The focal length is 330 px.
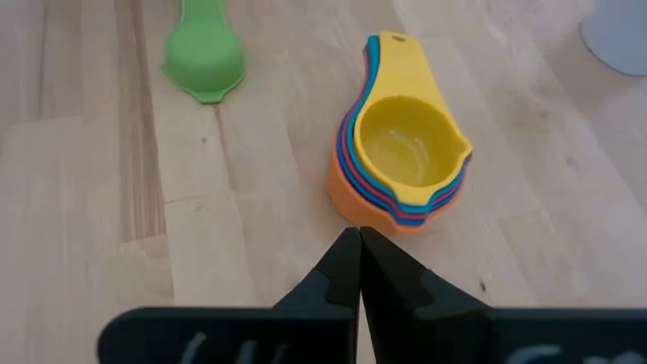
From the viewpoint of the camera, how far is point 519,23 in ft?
1.136

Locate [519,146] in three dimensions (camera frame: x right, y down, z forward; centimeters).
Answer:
(16.7, -3.1, 28.0)

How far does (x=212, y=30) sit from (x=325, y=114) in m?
0.103

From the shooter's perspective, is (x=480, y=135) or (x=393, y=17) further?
(x=393, y=17)

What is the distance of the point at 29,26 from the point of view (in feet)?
0.818

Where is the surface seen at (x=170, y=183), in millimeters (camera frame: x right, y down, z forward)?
(-104, 1, 219)

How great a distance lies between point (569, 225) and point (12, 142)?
1.333ft

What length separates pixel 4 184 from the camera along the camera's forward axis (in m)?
0.202

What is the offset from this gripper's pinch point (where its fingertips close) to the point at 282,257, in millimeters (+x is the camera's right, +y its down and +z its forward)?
(-38, 30, 102)

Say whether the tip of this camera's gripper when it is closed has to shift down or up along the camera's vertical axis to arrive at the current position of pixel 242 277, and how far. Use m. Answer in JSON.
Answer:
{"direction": "down", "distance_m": 0.040}

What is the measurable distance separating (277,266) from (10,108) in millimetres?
212

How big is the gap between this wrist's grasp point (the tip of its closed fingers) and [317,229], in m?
0.116

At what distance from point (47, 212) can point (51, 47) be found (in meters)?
0.135

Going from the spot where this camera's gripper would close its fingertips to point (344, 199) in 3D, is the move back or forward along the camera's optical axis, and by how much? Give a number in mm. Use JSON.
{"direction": "forward", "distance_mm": 91}

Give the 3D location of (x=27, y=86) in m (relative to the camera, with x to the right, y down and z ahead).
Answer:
(-0.211, -0.068, 0.230)

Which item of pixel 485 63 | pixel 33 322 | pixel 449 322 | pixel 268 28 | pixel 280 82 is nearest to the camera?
pixel 449 322

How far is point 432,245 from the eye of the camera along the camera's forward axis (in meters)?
0.232

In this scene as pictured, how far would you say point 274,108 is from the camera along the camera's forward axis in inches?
10.05

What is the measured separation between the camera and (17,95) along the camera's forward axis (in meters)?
0.226

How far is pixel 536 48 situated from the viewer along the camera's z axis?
335mm

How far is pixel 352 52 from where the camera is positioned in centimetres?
29.2

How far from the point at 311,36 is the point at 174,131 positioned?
0.480 feet

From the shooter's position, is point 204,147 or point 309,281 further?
point 204,147

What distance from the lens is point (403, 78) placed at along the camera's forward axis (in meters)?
0.207

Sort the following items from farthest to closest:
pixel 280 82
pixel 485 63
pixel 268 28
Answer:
pixel 485 63 > pixel 268 28 > pixel 280 82

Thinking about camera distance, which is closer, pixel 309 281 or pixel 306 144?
pixel 309 281

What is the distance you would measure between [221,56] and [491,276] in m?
0.249
